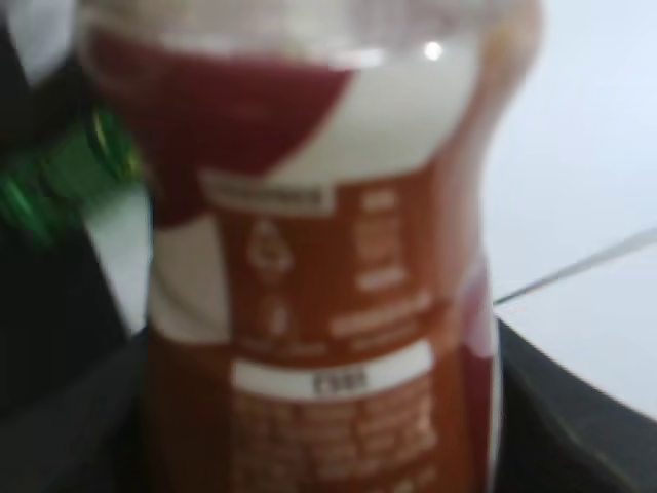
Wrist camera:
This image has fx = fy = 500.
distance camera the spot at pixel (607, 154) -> 14.9 inches
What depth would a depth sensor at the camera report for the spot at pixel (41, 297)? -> 13.6 inches
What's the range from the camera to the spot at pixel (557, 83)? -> 15.5 inches
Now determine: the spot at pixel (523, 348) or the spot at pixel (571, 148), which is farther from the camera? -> The spot at pixel (571, 148)
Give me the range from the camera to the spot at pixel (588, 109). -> 15.3 inches
